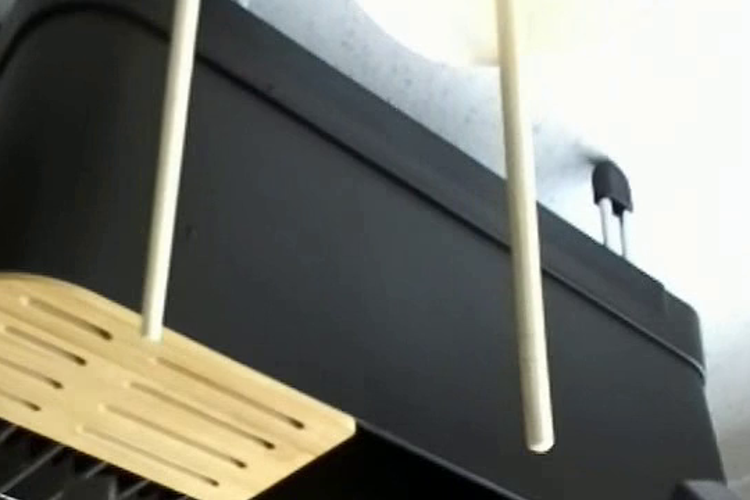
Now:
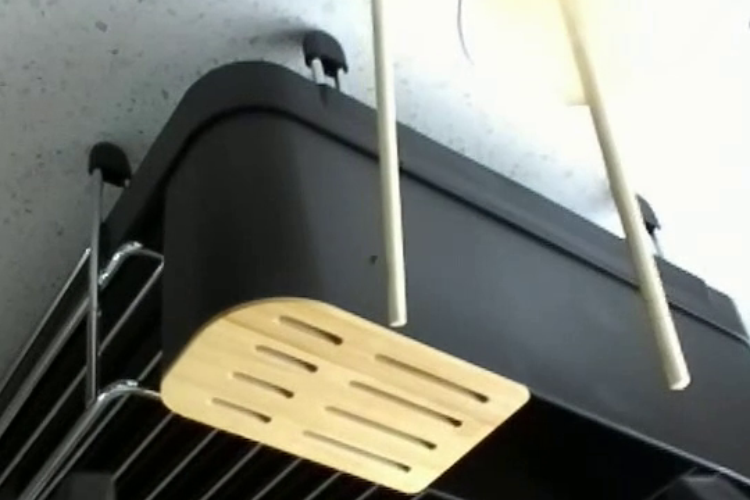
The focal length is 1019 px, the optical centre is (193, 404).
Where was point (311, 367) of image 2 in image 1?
[79, 360]
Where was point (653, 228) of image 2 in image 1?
[622, 210]
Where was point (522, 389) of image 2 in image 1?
[347, 420]
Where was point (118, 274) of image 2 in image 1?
out of view
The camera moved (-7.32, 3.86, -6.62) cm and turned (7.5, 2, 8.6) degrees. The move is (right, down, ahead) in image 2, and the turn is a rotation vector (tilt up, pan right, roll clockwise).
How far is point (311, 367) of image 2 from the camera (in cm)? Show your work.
In image 1: (79, 360)
Lens distortion: small
With the camera's turn undone = (79, 360) rotated by (-7.5, -2, -8.6) degrees = (47, 514)
Parallax in x = 47 - 311 = -264 px
Pixels from centre = 47 - 193 = -146 px
Depth = (focal length * move right - pixels from centre * move ahead) / parallax = (1019 * (-7.32) - (-146) * (-6.62)) / (-264) = (-7459.08 - 966.52) / (-264) = -8425.6 / (-264) = 31.9 cm
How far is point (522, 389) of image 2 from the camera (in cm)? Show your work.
In image 1: (347, 420)
Lens distortion: small
With the camera's turn undone = (347, 420) rotated by (-7.5, -2, -8.6) degrees = (323, 533)
Parallax in x = 323 - 522 = -199 px
Pixels from centre = 323 - 193 = 130 px
Depth = (focal length * move right - pixels from centre * move ahead) / parallax = (1019 * (-7.32) - 130 * (-6.62)) / (-199) = (-7459.08 - (-860.6)) / (-199) = -6598.48 / (-199) = 33.2 cm
